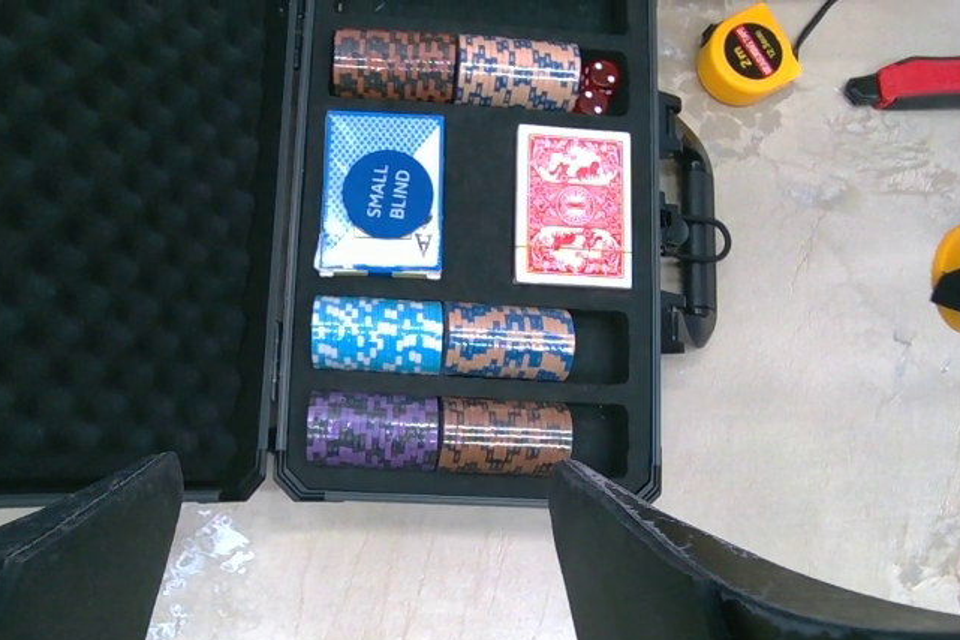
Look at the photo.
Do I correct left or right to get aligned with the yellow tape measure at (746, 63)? Right
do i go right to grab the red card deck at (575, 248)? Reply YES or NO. YES
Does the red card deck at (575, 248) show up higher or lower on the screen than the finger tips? Higher
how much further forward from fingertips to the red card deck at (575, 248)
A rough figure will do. 20cm
